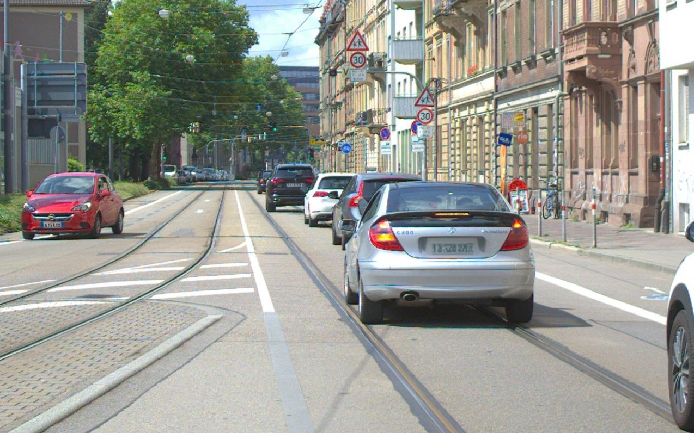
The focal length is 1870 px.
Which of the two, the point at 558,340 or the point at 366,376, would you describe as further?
the point at 558,340

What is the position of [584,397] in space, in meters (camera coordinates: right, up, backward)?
(1.60, -1.21, -12.62)

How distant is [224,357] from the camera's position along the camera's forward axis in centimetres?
1519

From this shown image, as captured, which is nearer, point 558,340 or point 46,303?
point 558,340

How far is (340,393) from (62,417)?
234 centimetres

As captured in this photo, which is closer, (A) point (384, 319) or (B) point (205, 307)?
(A) point (384, 319)

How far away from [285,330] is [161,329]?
1174 millimetres

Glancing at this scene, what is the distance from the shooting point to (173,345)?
16053 mm

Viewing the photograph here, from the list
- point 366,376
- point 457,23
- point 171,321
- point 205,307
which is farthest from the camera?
point 457,23

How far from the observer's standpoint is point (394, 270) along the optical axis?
17523 millimetres

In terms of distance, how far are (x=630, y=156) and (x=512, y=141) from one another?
19319 mm

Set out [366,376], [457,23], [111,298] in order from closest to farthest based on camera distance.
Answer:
[366,376] → [111,298] → [457,23]

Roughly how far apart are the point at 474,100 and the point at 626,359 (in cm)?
6171

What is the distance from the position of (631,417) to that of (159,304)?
9850 mm

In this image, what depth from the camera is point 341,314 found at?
64.6 ft

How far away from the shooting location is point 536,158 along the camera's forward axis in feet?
204

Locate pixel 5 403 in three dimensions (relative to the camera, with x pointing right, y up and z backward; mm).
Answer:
(-2237, -1222, -12164)

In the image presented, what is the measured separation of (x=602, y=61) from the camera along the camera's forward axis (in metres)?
45.4

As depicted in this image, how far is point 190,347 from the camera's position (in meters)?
15.6

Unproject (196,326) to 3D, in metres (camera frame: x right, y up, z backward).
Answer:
(-1.44, -1.05, -17.85)

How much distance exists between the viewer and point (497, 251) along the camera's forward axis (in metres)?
17.4

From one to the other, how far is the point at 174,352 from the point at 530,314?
433cm

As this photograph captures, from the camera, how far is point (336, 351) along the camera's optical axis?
1583 cm
